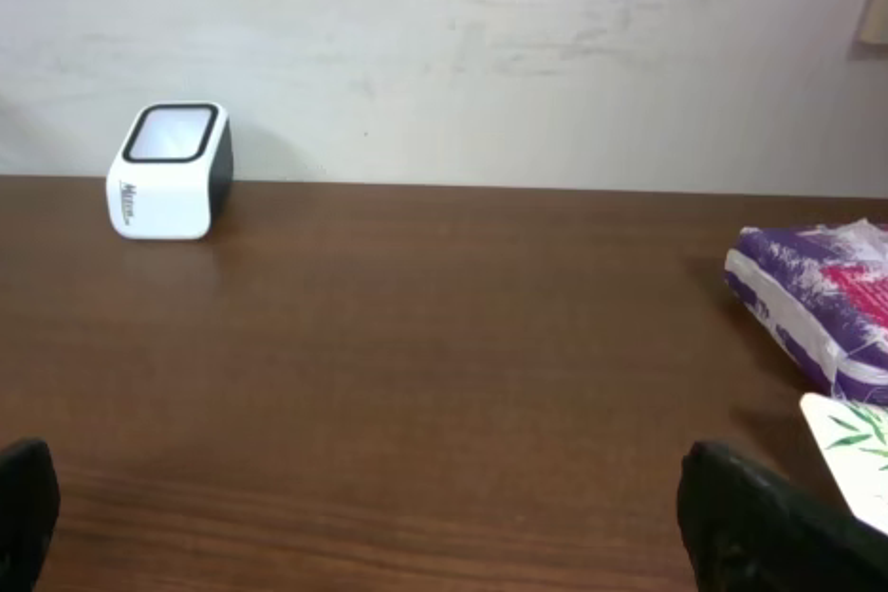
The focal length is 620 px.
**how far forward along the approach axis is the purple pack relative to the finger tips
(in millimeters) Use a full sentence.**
In the gripper's forward direction, the gap from the tips to the purple pack measures 228 mm.

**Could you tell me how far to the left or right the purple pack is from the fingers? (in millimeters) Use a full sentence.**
The left/right gap between the gripper fingers and the purple pack measures 273 mm right.

